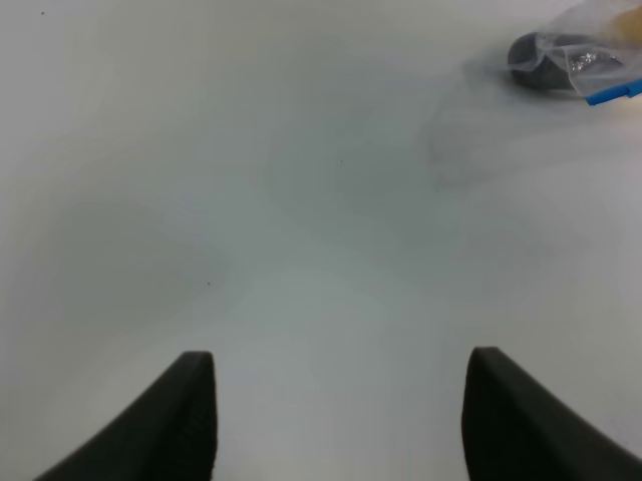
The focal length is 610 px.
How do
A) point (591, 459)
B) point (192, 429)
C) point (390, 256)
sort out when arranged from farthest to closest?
point (390, 256) > point (192, 429) > point (591, 459)

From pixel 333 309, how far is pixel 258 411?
7.9cm

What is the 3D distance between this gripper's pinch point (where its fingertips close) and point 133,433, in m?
0.046

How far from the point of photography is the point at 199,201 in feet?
1.406

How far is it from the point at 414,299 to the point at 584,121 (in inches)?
9.19

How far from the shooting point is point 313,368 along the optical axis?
0.357 metres

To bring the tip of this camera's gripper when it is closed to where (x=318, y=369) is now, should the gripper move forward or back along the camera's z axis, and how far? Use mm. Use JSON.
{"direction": "forward", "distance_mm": 233}

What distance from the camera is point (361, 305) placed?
0.384m

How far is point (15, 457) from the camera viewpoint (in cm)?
31.8

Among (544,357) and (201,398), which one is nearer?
(201,398)

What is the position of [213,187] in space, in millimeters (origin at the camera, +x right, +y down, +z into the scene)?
(-81, -40, 437)

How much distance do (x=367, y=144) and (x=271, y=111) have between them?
0.274 ft

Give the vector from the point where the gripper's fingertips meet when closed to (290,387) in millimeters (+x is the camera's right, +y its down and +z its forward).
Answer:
(-24, 52, 225)

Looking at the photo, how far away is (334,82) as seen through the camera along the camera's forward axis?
51.5cm

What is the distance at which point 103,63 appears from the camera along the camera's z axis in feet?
1.689

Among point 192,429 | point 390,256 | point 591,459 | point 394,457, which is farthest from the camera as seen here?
point 390,256

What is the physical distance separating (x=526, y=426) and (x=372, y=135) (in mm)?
402

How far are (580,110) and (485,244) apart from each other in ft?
0.573

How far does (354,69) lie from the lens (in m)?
0.527

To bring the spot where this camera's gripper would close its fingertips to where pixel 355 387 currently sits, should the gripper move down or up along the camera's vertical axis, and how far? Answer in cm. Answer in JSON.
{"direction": "down", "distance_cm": 5.2}

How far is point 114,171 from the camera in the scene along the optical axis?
44.2 cm

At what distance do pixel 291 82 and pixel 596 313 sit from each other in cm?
29.6

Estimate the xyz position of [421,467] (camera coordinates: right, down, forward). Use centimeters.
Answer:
(5.1, 11.9, 32.6)

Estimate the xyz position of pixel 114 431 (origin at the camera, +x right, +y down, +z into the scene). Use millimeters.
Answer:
(-32, 28, 92)

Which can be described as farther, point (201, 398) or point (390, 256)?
point (390, 256)

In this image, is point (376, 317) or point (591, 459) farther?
point (376, 317)

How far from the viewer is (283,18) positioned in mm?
568
